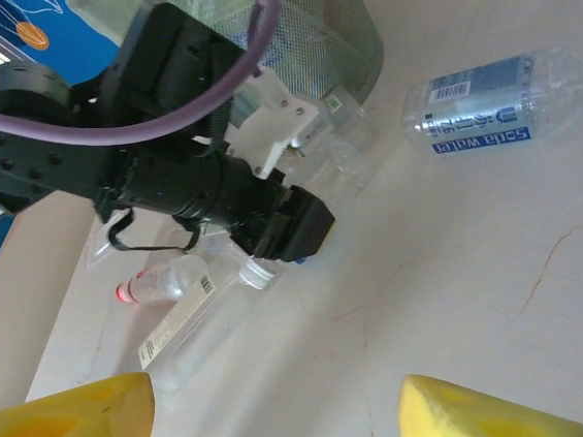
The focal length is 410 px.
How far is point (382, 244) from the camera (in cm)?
38.5
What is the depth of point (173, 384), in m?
0.482
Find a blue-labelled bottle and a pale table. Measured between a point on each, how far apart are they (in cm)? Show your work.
Blue-labelled bottle: pixel (494, 98), depth ≈ 31.0 cm
Pale table: pixel (479, 310), depth ≈ 30.4 cm
Difference in the image plane ≈ 16.3 cm
Depth difference = 31.0 - 30.4 = 0.6 cm
Distance = sqrt(difference in the image plane^2 + depth difference^2) = sqrt(16.3^2 + 0.6^2) = 16.3 cm
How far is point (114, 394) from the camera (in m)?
0.078
